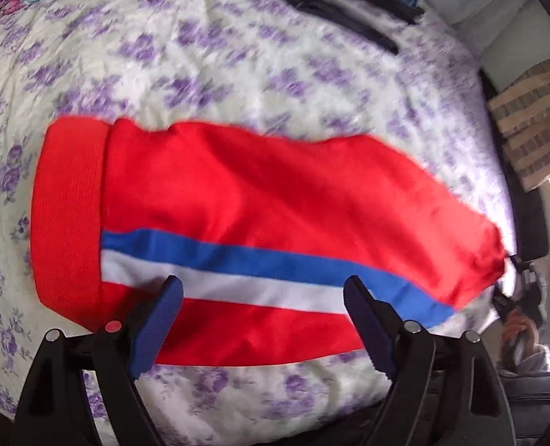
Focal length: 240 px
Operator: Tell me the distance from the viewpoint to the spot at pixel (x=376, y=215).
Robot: Approximately 18.1 centimeters.
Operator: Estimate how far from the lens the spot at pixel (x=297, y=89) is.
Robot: Estimated at 21.4 centimeters.
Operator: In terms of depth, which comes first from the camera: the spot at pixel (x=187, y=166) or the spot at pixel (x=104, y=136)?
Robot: Should be the spot at pixel (x=104, y=136).
